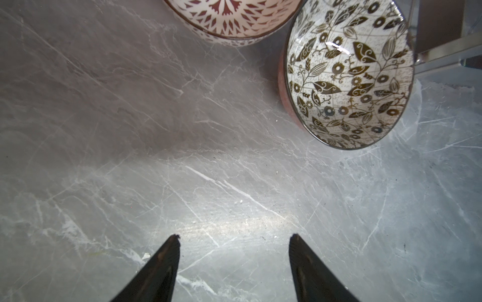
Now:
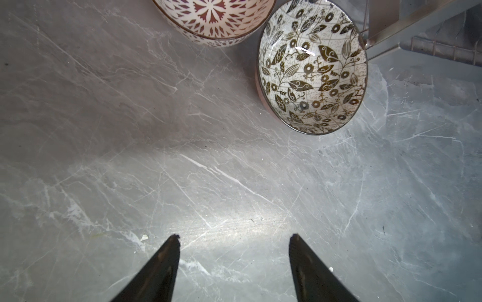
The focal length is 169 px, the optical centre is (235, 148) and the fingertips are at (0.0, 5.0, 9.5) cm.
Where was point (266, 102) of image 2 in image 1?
[291, 106]
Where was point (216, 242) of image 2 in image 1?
[224, 261]
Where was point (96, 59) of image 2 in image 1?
[91, 56]
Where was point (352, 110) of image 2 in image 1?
[390, 122]
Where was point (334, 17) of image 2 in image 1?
[379, 8]
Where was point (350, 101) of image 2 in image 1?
[387, 111]
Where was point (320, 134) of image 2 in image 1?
[352, 148]
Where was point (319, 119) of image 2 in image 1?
[348, 129]
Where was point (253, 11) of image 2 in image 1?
[276, 1]
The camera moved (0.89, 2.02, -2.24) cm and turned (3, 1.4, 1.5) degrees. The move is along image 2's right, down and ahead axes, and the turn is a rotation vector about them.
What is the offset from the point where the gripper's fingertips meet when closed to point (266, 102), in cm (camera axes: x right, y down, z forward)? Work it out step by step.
In image 1: (291, 106)
Lens distortion: small
Corrected for the turn = (291, 106) rotated by (-3, -1.4, -1.5) degrees = (285, 114)
Disparity in x = 285 - 266 = 19 px
Pixels from centre = 285 - 235 = 50 px
Depth = (focal length * move right - pixels from centre * move ahead) / disparity = (169 * 0.89 - 50 * (-2.24)) / 19 = (150.41 - (-112)) / 19 = 262.41 / 19 = 13.8 cm
Right of the camera: about 2.5 cm
Down from the camera: about -3.5 cm
From the fingertips = (right, down, depth) - fingertips = (2.5, -3.5, 13.8) - (0.0, 5.0, 9.5) = (2.5, -8.5, 4.3) cm
If I closed now, would that point be between the fingertips? no
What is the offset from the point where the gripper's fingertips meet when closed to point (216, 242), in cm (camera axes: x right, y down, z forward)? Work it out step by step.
In image 1: (224, 261)
Lens distortion: small
Corrected for the turn = (224, 261) rotated by (-3, -1.4, -1.5) degrees = (223, 275)
Disparity in y = 275 - 242 = 33 px
Pixels from centre = 275 - 148 = 127 px
Depth = (focal length * move down - pixels from centre * move ahead) / disparity = (169 * 2.02 - 127 * (-2.24)) / 33 = (341.38 - (-284.48)) / 33 = 625.86 / 33 = 19.0 cm
Right of the camera: about -2.2 cm
Down from the camera: about 9.9 cm
From the fingertips = (right, down, depth) - fingertips = (-2.2, 9.9, 19.0) - (0.0, 5.0, 9.5) = (-2.2, 4.9, 9.5) cm
If I closed now, would that point be between the fingertips? no
